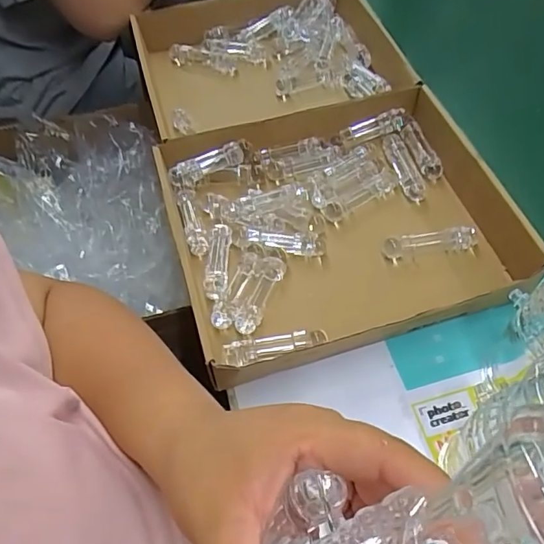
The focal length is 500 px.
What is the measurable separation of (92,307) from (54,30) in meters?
0.689

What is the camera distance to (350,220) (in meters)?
0.537

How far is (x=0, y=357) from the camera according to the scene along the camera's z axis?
0.842 ft

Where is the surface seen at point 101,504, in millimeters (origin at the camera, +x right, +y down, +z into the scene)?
(-82, 113, 242)

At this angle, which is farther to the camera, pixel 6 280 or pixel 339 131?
pixel 339 131

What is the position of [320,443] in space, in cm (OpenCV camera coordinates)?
(1.8, 6.3, 18.0)

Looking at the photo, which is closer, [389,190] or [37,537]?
[37,537]

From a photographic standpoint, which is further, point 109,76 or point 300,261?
point 109,76

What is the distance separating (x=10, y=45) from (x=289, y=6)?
483 mm

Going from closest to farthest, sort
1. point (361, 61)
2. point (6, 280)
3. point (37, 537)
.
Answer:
point (37, 537) → point (6, 280) → point (361, 61)

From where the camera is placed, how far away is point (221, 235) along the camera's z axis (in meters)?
0.520

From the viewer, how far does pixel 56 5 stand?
805 millimetres

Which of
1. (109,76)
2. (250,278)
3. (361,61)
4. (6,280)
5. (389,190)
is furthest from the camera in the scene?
(109,76)

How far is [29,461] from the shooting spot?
231 mm

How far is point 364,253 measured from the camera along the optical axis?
517mm

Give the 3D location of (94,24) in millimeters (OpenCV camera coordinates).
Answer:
(-274, -385, 833)

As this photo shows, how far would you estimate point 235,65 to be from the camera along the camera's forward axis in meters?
0.715

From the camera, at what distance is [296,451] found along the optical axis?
0.597 feet

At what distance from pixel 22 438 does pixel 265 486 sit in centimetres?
12.5

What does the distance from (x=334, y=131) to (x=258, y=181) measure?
4.30 inches

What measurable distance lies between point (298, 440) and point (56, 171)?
2.425 feet

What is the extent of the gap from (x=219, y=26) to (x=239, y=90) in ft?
0.390

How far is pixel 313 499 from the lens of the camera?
7.49 inches
